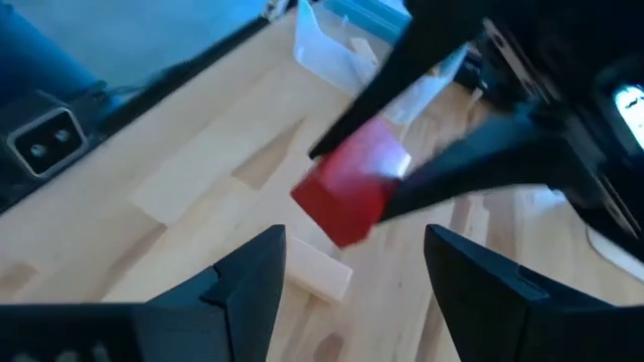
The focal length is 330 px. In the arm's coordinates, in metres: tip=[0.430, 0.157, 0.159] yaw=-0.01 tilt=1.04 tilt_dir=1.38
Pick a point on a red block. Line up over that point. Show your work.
Red block: at (343, 192)
Spot straight below the gripper: (346, 254)
Gap right in the image ≈ -0.005 m
Gap up in the image ≈ 0.017 m
Image right, in the arm's axes = (cos(yaw), sin(yaw)) = (cos(-0.01), sin(-0.01)) = (1.000, -0.010)
Image up, in the arm's axes = (-sin(yaw), cos(yaw)) = (0.010, 1.000)
Move = gap right × image right + gap up × image up = -0.005 × (1.000, -0.010) + 0.017 × (0.010, 1.000) = (-0.005, 0.017) m
Goal = tip + move = (0.430, 0.157) + (-0.005, 0.017) = (0.425, 0.174) m
Distance to move = √((-0.005)² + 0.017²) = 0.018 m
Lined up before moving (within 0.02 m)? 0.018 < 0.02, so yes
